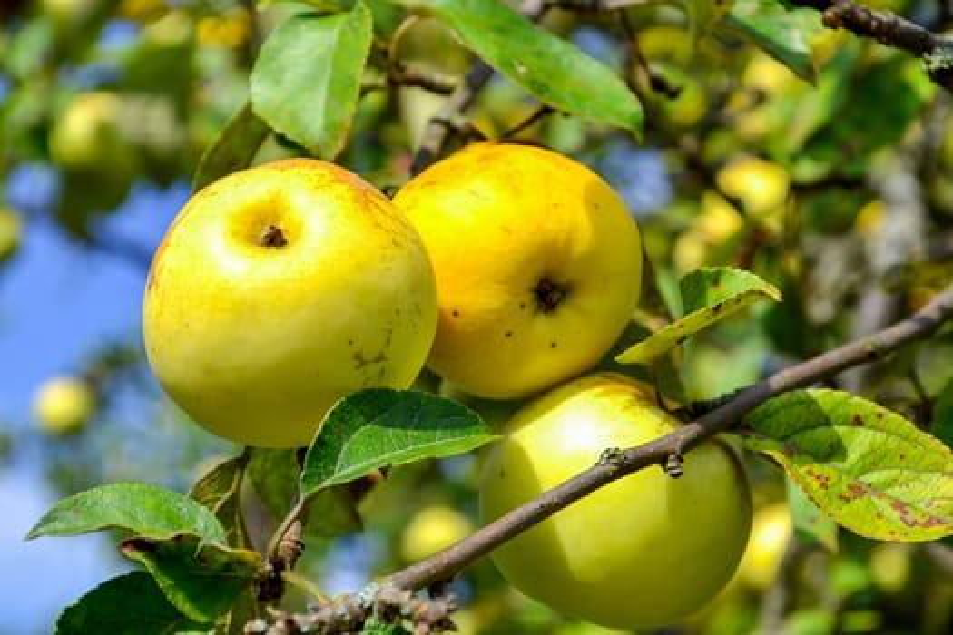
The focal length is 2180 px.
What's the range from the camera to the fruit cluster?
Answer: 0.590 meters
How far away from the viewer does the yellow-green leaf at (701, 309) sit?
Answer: 0.570 meters
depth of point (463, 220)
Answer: 0.586 meters
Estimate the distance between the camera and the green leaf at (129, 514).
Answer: 0.529 meters
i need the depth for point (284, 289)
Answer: 0.533 meters
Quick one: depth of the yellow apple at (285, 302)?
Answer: 0.533 meters
